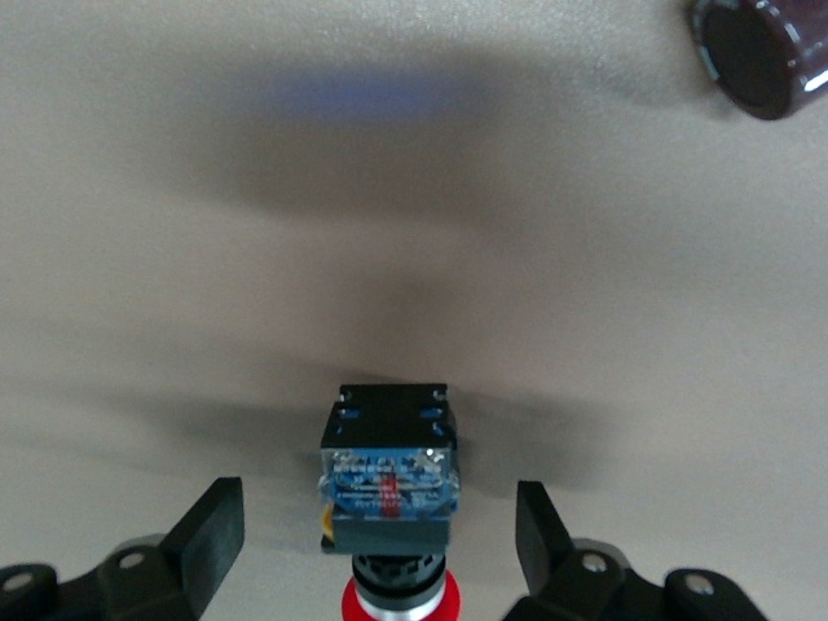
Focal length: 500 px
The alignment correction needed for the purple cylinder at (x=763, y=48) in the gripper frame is 7 cm right and 12 cm up.
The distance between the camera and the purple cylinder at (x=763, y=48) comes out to 9 cm.
